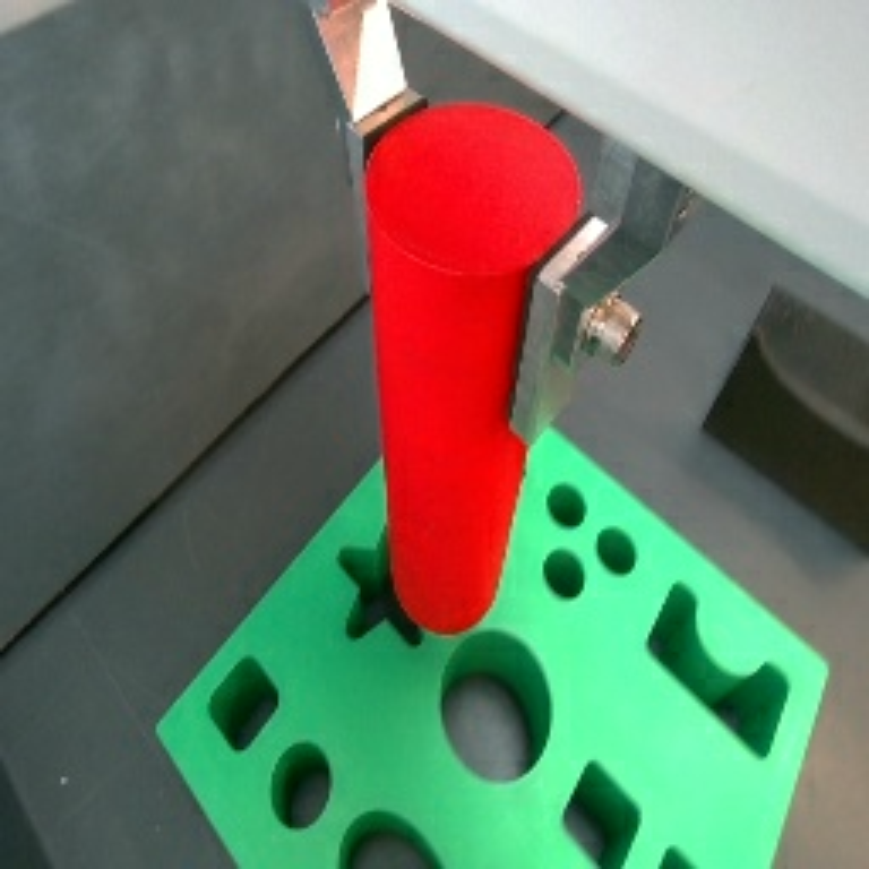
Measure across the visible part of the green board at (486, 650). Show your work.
True size ≈ 28.8 cm
Edge pixels: (222, 650), (809, 650)
Size in pixels = 809 - 222 = 587 px
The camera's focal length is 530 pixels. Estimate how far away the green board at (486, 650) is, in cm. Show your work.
Distance from the camera = focal length * true size / size in pixels = 530 * 28.8 / 587 = 26.0 cm
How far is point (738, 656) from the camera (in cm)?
25.9
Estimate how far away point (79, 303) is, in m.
0.313
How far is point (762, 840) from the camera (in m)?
0.224
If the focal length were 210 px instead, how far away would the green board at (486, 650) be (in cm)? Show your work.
Distance from the camera = focal length * true size / size in pixels = 210 * 28.8 / 587 = 10.3 cm
